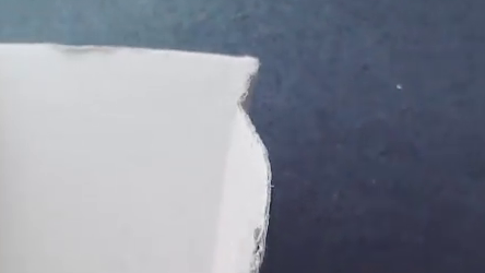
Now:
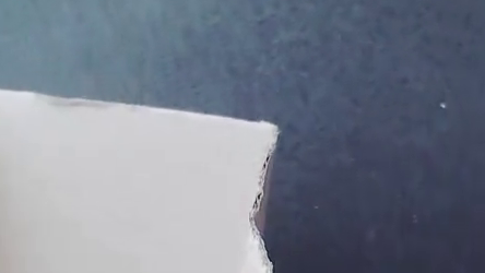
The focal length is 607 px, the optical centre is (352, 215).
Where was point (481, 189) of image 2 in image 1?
[434, 160]
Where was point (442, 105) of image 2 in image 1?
[399, 87]
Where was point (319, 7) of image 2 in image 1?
[294, 6]
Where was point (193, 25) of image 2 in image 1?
[182, 21]
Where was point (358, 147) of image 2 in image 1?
[326, 125]
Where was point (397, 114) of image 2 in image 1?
[360, 96]
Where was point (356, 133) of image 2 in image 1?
[324, 113]
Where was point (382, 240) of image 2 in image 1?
[346, 204]
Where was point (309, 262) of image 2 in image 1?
[280, 224]
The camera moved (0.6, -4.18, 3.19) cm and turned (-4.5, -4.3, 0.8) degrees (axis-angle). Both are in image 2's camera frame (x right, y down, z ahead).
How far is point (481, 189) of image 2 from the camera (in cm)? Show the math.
In image 1: (434, 160)
Lens distortion: small
Without the rotation = (434, 160) rotated by (4.5, 4.3, -0.8) degrees = (481, 109)
Shift in y = 109 - 189 = -80 px
Pixels from centre = 109 - 215 = -106 px
Depth = (focal length * move down - pixels from centre * move ahead) / shift = (607 * (-4.18) - (-106) * 3.19) / (-80) = (-2537.26 - (-338.14)) / (-80) = -2199.12 / (-80) = 27.5 cm
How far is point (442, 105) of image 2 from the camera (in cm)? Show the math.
In image 1: (399, 87)
Lens distortion: small
Without the rotation = (399, 87) rotated by (4.5, 4.3, -0.8) degrees = (444, 34)
Shift in y = 34 - 105 = -71 px
Pixels from centre = 34 - 215 = -181 px
Depth = (focal length * move down - pixels from centre * move ahead) / shift = (607 * (-4.18) - (-181) * 3.19) / (-71) = (-2537.26 - (-577.39)) / (-71) = -1959.87 / (-71) = 27.6 cm
